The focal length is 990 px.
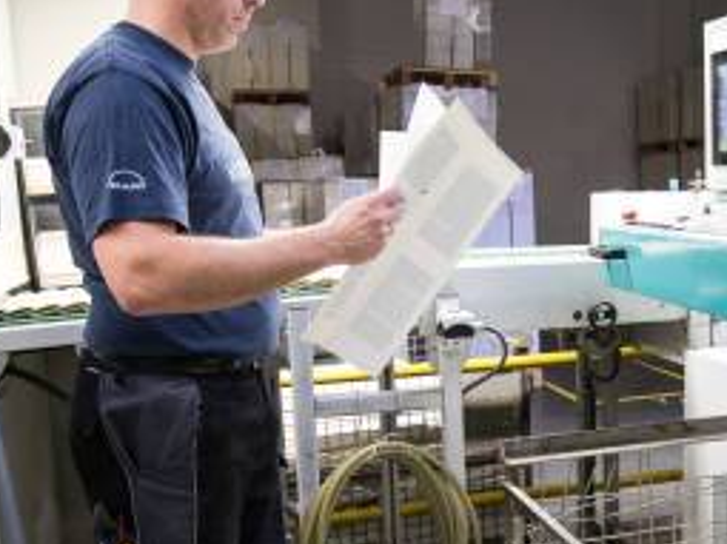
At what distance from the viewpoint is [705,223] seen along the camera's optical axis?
6.46 ft

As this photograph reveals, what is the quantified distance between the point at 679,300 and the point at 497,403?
6.07 feet

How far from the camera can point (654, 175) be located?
8.75m

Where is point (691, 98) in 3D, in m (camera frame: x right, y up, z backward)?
(2.67, 1.43, -7.92)

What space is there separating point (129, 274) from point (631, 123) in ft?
25.8

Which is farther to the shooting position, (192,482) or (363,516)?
(363,516)

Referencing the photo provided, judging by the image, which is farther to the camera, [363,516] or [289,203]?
[289,203]

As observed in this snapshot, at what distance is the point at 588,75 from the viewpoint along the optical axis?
8.67m

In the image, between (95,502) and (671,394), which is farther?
(671,394)

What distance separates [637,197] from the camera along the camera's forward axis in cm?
267

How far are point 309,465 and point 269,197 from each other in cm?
396

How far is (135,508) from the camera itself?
64.5 inches

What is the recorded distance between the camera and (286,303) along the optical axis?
8.14 feet

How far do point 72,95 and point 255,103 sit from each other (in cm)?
492

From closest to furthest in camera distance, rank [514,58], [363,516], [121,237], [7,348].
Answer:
[121,237], [7,348], [363,516], [514,58]

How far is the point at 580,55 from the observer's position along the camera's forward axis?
863 cm

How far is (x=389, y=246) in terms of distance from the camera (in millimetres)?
1697

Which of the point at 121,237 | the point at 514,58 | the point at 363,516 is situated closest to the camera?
the point at 121,237

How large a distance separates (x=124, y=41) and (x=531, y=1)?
7.30m

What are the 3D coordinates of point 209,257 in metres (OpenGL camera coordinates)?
(-0.21, 0.02, -1.50)

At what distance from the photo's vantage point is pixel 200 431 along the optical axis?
169 centimetres

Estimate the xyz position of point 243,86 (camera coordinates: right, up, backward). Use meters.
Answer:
(-0.69, 1.11, -6.44)

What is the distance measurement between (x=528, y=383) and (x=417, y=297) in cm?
209
